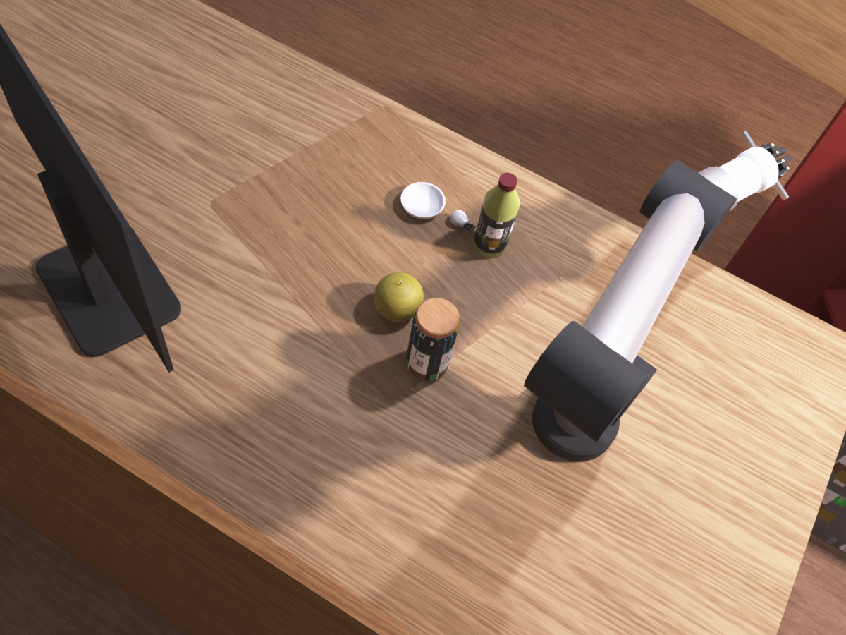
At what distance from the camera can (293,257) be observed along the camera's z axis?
1.480 meters

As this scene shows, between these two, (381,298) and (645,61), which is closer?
(381,298)

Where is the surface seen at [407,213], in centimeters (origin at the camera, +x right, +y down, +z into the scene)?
(-2.9, -19.1, 155.7)

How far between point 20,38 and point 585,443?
4.394ft

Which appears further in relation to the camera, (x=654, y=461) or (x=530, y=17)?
(x=530, y=17)

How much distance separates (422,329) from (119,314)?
50.5 centimetres

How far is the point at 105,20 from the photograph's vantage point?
5.690 ft

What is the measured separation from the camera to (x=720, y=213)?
1.313 m

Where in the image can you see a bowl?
(422, 200)

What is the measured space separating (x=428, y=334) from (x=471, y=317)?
0.692ft

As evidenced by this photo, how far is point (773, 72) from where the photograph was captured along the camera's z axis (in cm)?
326.0

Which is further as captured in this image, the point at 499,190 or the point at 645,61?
the point at 645,61

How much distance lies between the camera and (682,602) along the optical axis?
1241 millimetres

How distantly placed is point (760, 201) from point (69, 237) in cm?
238.3

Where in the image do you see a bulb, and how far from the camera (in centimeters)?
(462,221), 153.2 centimeters

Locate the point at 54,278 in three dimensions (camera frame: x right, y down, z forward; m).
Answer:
(-0.606, -0.064, 1.399)

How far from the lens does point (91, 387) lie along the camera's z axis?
131.7 centimetres

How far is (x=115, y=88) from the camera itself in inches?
64.61

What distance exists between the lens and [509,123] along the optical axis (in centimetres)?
297.1
